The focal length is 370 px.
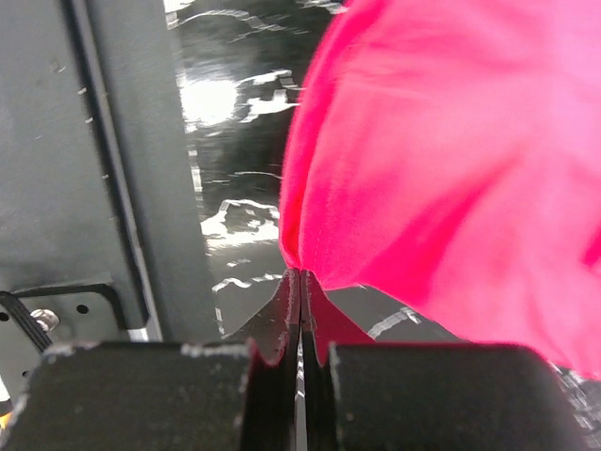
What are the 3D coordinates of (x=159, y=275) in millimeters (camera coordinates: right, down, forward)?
(-81, 26, 206)

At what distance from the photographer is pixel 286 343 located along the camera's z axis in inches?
3.06

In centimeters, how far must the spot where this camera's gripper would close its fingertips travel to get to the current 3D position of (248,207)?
6.2

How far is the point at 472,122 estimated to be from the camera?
0.186 metres

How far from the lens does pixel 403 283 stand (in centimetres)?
20.9

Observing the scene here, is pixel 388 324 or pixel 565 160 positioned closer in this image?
pixel 565 160

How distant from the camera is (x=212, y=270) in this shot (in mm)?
207

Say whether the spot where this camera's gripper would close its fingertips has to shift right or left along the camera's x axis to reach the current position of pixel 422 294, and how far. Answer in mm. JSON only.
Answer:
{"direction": "right", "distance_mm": 70}

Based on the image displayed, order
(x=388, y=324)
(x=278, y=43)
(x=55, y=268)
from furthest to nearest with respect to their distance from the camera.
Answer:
(x=388, y=324) > (x=55, y=268) > (x=278, y=43)

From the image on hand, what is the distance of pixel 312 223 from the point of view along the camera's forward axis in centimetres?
18.8

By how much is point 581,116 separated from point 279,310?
19.3cm

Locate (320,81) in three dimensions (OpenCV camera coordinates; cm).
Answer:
(0.8, -7.0, 17.2)

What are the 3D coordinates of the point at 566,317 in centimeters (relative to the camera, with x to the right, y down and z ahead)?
(16.7, 5.6, 23.2)

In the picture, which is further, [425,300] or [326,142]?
[425,300]

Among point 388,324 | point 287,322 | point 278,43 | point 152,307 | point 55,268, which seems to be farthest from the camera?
point 388,324

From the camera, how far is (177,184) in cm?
18.5

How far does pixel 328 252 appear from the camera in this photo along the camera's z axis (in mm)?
195

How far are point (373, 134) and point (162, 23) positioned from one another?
108mm

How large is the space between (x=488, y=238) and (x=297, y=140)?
4.79 inches

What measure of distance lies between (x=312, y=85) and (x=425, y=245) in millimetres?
105

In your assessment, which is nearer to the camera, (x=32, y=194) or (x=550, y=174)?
(x=32, y=194)

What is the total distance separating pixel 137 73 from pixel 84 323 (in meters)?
0.137

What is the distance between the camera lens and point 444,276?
0.211m

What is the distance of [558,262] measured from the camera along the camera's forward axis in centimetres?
21.8

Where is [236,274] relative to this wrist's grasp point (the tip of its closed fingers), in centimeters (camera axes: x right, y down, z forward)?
(-3.7, 0.6, 6.1)

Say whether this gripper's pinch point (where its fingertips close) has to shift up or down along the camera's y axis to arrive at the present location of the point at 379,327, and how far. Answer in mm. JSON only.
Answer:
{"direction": "down", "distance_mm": 44}

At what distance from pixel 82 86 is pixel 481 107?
0.190 meters
